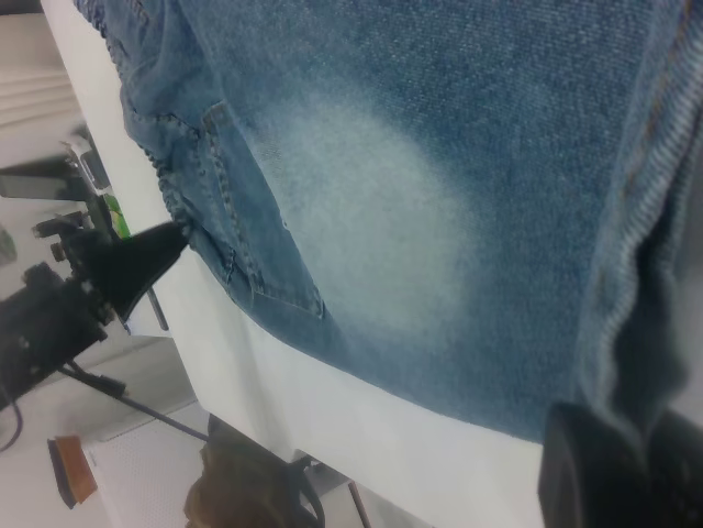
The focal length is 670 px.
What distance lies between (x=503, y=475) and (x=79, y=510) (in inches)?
97.42

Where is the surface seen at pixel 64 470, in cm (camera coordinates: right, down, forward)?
(-104.7, 74.6, 250.8)

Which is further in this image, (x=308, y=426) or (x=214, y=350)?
(x=214, y=350)

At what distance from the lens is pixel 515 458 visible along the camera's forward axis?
0.963ft

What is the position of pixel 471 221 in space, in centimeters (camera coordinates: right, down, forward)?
(3.6, -1.4, 19.3)

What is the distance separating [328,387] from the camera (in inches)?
17.72

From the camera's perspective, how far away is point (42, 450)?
8.452 feet

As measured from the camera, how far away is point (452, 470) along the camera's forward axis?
34.7cm

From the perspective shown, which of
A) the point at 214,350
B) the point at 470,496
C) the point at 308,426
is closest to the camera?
the point at 470,496

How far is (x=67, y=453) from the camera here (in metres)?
2.56

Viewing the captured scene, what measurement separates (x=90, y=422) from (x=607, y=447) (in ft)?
9.21

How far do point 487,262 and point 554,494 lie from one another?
8.8 cm

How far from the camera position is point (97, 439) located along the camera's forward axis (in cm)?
259.3

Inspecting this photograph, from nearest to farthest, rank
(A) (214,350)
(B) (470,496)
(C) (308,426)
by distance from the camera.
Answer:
1. (B) (470,496)
2. (C) (308,426)
3. (A) (214,350)

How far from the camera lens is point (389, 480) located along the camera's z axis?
0.42 meters

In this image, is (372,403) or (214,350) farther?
(214,350)

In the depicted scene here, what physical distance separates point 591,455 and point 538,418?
3.95 inches

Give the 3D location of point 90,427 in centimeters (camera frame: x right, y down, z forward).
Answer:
(-99.9, 61.7, 263.6)

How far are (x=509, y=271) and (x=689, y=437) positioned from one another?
85 mm

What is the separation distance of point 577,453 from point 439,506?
0.938 feet

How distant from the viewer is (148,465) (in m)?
2.53

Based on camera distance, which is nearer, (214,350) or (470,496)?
(470,496)

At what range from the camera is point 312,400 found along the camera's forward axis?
486mm
